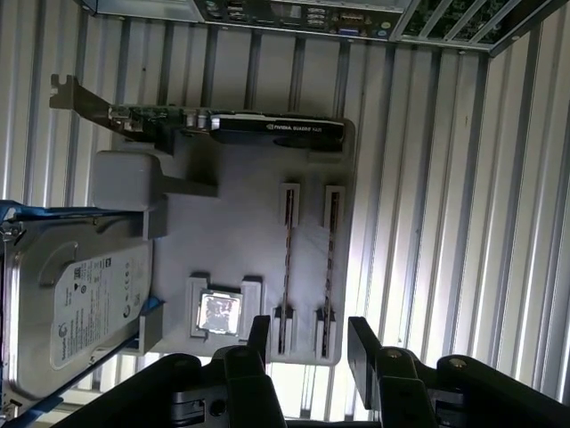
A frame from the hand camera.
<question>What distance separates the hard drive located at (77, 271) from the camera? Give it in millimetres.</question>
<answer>Roughly 210 millimetres from the viewpoint.</answer>
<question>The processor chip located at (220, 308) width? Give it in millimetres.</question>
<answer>Close to 34 millimetres.</answer>
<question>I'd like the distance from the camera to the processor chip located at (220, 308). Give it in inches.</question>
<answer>12 inches, roughly.</answer>
